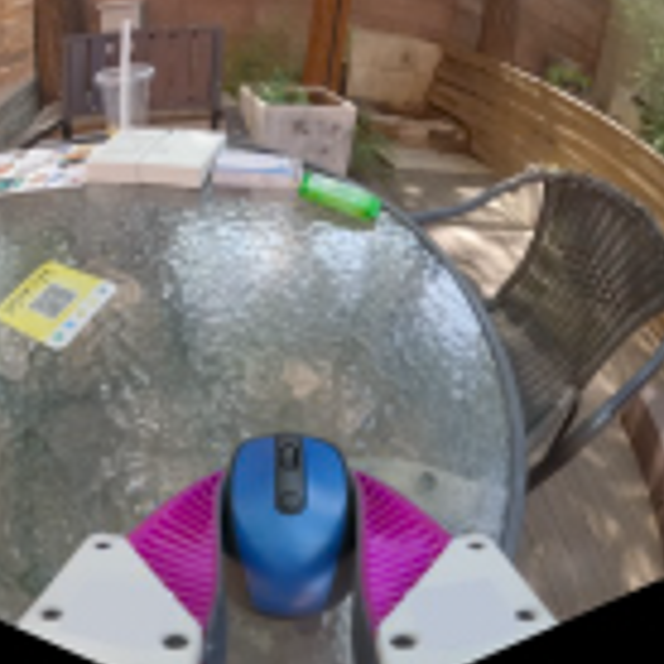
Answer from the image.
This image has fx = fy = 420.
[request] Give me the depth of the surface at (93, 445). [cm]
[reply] 21.5 cm
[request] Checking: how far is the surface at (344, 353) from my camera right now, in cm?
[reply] 30.9 cm
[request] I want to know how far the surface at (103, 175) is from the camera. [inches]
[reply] 16.6 in
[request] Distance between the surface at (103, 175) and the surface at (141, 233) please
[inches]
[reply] 5.4 in
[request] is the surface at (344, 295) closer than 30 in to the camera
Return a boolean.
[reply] True
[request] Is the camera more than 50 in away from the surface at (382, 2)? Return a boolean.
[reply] True
